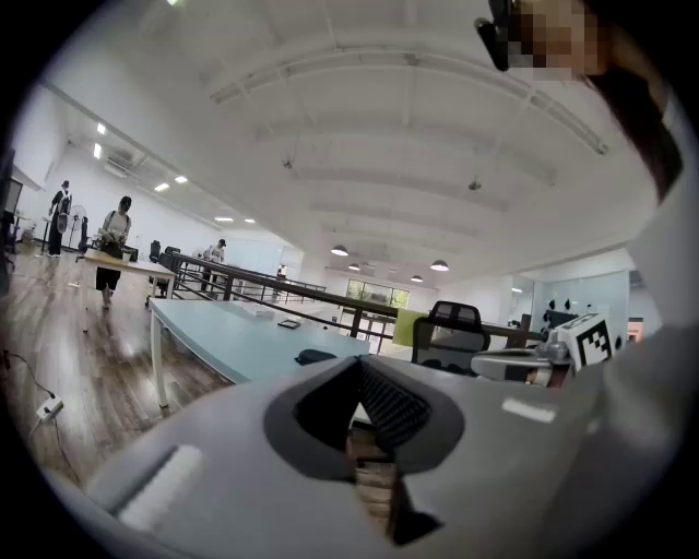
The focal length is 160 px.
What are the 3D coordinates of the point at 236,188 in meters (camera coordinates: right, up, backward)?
(-2.122, 1.647, -2.456)

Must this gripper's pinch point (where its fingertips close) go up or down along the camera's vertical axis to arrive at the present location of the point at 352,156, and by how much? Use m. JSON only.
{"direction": "up", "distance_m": 2.321}

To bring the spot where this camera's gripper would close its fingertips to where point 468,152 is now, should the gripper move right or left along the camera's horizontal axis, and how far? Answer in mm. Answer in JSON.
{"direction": "right", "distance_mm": 1776}

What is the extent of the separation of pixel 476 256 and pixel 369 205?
3255mm

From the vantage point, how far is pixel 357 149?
8.147 ft

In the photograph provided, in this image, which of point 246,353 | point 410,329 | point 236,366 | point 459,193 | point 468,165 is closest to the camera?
point 236,366

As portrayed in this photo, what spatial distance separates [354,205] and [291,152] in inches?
81.28

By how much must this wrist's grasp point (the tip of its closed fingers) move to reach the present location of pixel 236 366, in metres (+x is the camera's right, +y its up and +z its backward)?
(-0.378, -0.234, -0.318)

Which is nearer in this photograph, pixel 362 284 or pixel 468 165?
pixel 468 165

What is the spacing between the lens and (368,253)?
537.8 centimetres

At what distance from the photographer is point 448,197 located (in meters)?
2.98

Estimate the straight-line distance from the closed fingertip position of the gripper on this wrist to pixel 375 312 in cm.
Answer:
113.2

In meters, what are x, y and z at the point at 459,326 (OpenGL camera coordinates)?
(0.672, -0.311, -0.898)

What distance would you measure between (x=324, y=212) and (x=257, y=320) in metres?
4.24

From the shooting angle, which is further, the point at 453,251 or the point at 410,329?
the point at 453,251

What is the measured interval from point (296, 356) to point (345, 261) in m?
4.99

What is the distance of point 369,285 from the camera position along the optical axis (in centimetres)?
554.4

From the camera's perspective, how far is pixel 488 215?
9.613ft

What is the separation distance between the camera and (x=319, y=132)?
217.9 cm

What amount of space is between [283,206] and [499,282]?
17.969ft

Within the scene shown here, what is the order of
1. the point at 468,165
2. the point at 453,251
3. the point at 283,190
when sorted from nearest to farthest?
the point at 468,165 < the point at 283,190 < the point at 453,251

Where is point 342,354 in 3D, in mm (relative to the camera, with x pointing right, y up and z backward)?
(-46, -387, -779)

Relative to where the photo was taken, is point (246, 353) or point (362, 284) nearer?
point (246, 353)

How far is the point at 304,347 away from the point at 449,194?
12.249ft

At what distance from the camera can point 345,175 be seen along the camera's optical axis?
3194mm

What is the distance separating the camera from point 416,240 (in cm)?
488.5

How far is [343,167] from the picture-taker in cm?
299.9
